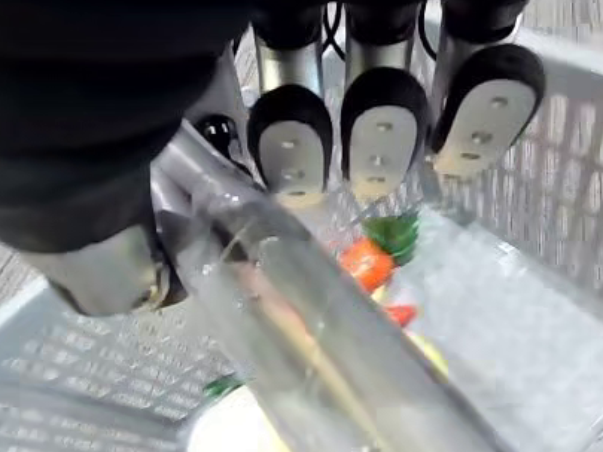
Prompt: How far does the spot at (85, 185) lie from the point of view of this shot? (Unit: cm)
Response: I'd say 7.0 centimeters.

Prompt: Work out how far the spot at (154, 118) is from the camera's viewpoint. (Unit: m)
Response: Estimated at 0.065 meters.

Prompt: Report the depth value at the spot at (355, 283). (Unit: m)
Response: 0.092 meters from the camera.

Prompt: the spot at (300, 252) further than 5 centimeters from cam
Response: yes

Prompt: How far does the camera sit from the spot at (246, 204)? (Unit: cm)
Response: 10.2 centimeters.

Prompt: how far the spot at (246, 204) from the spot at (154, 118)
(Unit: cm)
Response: Estimated: 3.9 centimeters.

